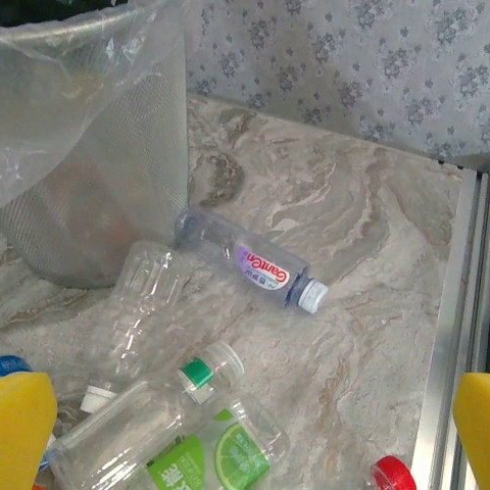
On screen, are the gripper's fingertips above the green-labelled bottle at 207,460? yes
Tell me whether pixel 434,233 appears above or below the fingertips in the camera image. above
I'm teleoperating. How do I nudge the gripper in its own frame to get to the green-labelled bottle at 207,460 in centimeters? left: 3.2 centimetres, down: 19.2 centimetres, forward: 12.3 centimetres
